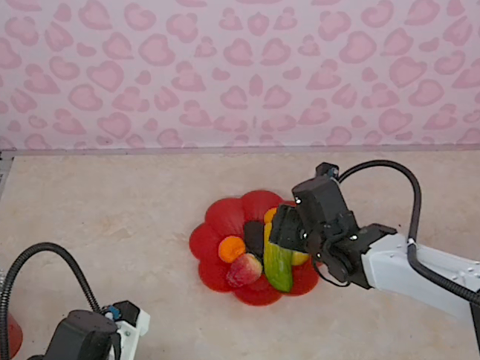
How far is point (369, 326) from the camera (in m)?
0.965
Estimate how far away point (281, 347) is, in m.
0.944
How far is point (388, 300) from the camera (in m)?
0.996
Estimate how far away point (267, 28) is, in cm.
104.9
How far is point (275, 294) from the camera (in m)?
0.973
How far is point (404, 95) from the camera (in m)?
1.166
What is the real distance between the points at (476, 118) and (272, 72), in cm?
47.1
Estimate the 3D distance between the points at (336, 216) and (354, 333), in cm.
29.9
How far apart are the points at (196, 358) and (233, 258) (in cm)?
19.2
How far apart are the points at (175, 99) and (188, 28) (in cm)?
16.9
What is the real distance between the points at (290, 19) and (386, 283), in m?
0.567
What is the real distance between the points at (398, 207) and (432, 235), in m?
0.089
